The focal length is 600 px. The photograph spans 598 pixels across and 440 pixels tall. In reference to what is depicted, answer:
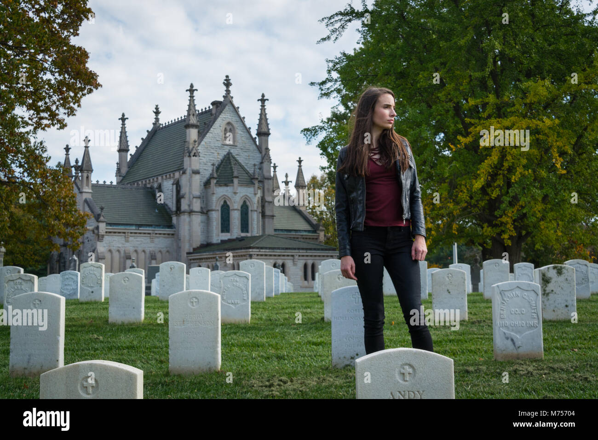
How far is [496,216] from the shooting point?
2236 cm

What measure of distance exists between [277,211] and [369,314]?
52.3 m

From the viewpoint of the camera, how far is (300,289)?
142ft

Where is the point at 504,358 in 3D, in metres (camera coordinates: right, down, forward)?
(2.71, 1.83, 7.89)

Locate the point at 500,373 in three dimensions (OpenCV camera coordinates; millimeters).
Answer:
(2292, 1743, 6812)

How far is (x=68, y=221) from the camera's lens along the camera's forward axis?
15.3 meters

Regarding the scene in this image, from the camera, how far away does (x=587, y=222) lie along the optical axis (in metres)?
23.1

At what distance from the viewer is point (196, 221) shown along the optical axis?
48938 millimetres

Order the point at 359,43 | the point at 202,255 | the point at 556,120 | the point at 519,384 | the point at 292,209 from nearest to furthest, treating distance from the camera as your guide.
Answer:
the point at 519,384 < the point at 556,120 < the point at 359,43 < the point at 202,255 < the point at 292,209

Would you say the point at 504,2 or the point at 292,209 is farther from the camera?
the point at 292,209

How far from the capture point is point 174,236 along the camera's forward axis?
50.2 metres

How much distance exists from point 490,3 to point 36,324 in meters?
18.1

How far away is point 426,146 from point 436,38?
3929 millimetres

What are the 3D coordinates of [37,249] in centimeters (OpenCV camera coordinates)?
(-2039, 231, 4666)

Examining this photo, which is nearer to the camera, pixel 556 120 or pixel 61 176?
pixel 61 176

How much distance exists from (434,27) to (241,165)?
31844mm

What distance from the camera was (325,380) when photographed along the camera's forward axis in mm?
6582

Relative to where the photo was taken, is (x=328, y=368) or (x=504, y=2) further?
(x=504, y=2)

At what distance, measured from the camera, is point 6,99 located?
42.7 ft

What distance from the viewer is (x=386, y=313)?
13.3m

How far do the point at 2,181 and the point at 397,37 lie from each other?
14.8 m

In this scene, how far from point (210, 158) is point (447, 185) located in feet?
106

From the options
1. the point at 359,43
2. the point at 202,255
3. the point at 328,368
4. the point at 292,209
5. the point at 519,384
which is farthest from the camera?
the point at 292,209
